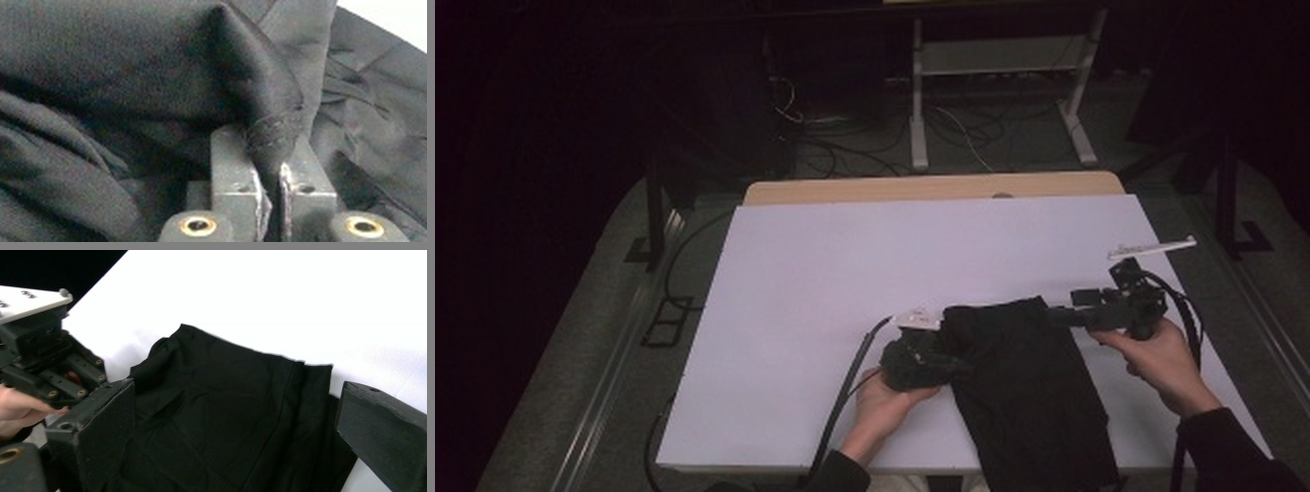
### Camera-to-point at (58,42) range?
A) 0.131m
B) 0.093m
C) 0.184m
B)

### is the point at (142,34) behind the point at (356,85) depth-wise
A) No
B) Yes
A)

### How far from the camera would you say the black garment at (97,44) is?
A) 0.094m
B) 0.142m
A)

